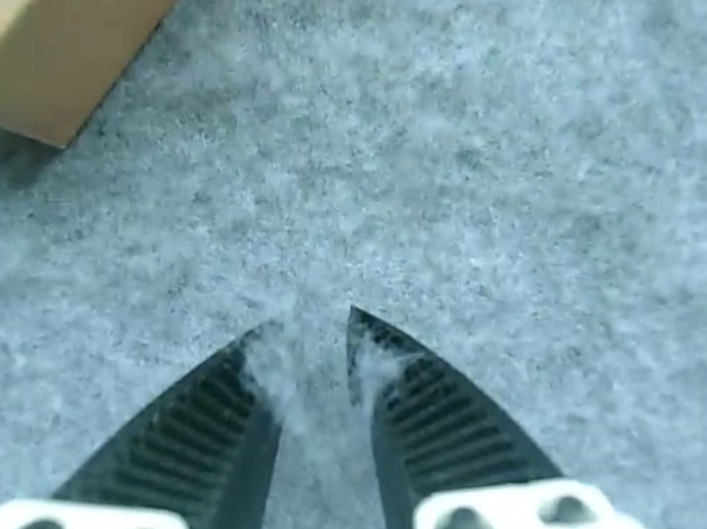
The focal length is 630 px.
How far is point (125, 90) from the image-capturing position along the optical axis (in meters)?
0.14

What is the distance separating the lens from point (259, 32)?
134mm

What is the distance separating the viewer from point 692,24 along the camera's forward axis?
13.1cm

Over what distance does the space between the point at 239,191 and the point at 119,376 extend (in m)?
0.05

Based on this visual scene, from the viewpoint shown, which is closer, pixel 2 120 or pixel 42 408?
pixel 2 120

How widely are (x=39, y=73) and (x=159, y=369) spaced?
0.06m

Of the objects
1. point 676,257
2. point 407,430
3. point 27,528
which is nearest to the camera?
point 27,528

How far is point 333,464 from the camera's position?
0.13 metres

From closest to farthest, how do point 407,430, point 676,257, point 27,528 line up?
point 27,528 < point 407,430 < point 676,257

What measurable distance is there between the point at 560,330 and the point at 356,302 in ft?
0.14

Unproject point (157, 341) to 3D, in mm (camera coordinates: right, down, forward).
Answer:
(-42, 17, 135)

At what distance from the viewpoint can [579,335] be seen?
13.2 cm

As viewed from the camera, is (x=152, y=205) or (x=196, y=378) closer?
(x=196, y=378)

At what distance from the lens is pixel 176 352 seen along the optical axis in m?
0.14

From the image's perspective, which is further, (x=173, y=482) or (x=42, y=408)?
(x=42, y=408)

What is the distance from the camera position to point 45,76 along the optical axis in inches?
4.42

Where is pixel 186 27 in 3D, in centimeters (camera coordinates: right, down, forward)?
(-3.7, -5.2, 13.5)

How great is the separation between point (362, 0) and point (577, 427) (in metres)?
0.10

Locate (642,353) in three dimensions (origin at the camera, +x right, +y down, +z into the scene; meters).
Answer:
(0.058, 0.018, 0.131)

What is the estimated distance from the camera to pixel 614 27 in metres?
0.13

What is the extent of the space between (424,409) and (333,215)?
47 mm

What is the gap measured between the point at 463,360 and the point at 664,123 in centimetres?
6.4

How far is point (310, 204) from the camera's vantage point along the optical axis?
13.4cm
